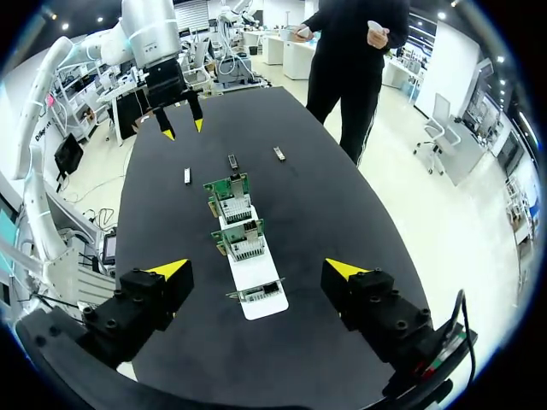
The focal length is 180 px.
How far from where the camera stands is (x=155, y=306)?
0.182 feet

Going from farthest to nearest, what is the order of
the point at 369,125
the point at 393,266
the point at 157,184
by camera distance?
the point at 369,125
the point at 157,184
the point at 393,266

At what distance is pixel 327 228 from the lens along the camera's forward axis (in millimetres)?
360

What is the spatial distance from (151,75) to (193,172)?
27.7cm

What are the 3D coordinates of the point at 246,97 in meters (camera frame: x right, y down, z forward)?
(-0.069, -0.425, 0.671)

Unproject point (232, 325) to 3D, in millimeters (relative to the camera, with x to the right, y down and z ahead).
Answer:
(-54, 226, 261)

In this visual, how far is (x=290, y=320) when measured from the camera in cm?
26.5

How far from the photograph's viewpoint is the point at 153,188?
43.2cm

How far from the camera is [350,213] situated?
0.38 m

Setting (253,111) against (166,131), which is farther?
(253,111)

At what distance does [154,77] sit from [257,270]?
0.42 meters

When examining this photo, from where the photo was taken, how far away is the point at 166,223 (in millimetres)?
375

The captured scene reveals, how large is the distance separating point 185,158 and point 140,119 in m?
2.02

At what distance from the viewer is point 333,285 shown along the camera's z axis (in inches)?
3.55

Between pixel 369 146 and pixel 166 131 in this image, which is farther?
pixel 369 146

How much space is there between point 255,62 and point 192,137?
4.07 meters

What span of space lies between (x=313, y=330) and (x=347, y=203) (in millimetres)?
285

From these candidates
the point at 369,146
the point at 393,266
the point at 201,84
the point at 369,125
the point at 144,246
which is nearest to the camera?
the point at 393,266

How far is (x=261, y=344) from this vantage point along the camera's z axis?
242mm

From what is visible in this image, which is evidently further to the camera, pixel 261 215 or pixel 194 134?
pixel 194 134

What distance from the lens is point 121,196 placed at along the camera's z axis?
1.388 ft

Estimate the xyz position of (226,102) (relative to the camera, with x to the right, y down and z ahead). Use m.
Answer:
(-0.149, -0.400, 0.657)

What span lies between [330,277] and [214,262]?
0.920 ft
